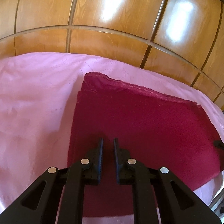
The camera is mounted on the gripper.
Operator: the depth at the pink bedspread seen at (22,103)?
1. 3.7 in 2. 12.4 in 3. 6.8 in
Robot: 3.
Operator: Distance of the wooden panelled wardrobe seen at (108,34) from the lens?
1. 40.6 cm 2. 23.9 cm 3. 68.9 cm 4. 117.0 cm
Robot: 1.
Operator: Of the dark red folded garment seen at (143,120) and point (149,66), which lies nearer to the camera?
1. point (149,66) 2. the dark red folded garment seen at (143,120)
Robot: 2.
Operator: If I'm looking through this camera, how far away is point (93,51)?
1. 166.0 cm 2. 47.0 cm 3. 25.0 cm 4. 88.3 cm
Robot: 2.
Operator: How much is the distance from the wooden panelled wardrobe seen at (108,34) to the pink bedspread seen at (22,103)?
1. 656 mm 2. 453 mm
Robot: 2.
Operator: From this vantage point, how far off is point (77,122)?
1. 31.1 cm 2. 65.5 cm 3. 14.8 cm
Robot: 3.
